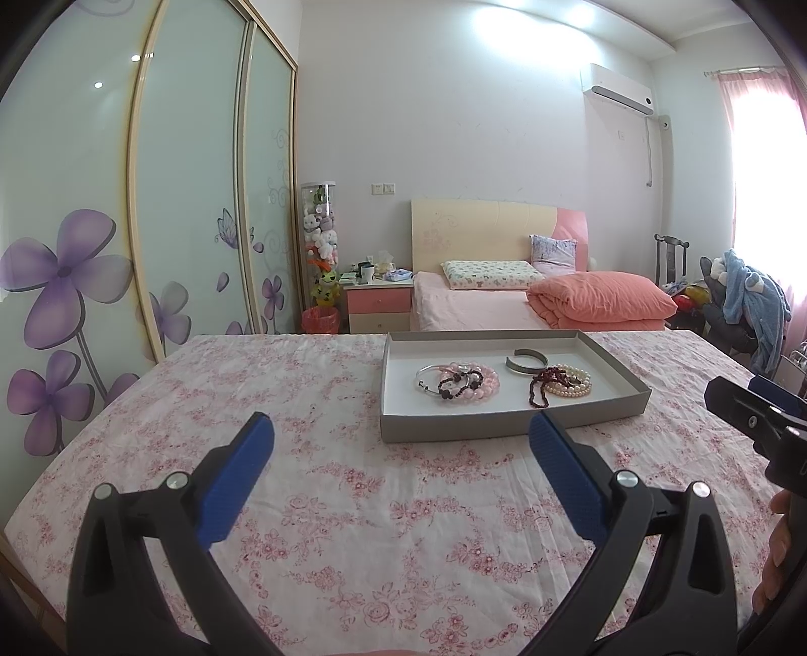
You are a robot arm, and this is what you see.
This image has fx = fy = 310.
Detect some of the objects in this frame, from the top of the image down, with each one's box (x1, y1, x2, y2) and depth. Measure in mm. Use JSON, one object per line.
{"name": "pink folded quilt", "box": [527, 271, 677, 331], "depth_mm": 1151}
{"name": "pink nightstand", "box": [342, 279, 414, 334], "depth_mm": 2095}
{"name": "red trash bin", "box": [302, 306, 340, 335], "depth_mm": 1985}
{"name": "gray shallow box", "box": [381, 331, 651, 443], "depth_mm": 333}

